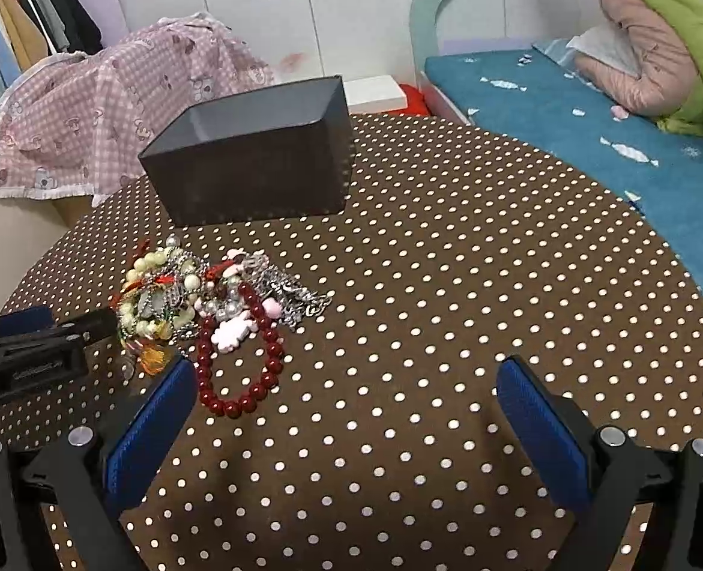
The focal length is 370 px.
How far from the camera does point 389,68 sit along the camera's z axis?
1328 millimetres

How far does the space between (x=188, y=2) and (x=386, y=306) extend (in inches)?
59.36

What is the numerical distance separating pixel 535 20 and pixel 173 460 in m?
1.779

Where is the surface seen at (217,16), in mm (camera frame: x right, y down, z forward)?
(-523, -1027, 1084)

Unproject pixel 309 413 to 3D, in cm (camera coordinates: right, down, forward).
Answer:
(-1.8, 5.7, 15.7)

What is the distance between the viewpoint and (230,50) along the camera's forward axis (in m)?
0.975

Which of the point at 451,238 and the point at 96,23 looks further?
the point at 96,23

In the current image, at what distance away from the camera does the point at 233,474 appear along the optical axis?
0.141m

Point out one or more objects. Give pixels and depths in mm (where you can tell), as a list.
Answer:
- dark red bead bracelet (239, 380)
- teal cover (648, 152): 684 mm

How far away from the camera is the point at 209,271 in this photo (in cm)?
21.4

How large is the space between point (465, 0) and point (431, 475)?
1.585m

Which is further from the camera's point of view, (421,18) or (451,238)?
(421,18)

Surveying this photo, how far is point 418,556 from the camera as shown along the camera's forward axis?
108 mm

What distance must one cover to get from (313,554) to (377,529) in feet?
0.086

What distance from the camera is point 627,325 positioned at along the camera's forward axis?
150mm

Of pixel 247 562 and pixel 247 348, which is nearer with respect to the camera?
pixel 247 562

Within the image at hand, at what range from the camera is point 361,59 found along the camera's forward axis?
1.294m

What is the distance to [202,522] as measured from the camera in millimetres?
126
